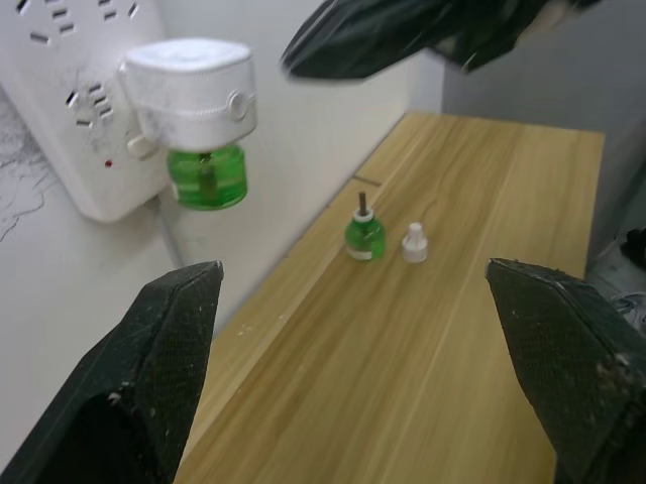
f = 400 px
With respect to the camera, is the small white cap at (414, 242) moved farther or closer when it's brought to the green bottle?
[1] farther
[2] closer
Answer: 2
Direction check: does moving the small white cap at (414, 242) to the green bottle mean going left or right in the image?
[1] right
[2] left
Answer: 2
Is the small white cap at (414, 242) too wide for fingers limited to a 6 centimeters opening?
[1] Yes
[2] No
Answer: 2
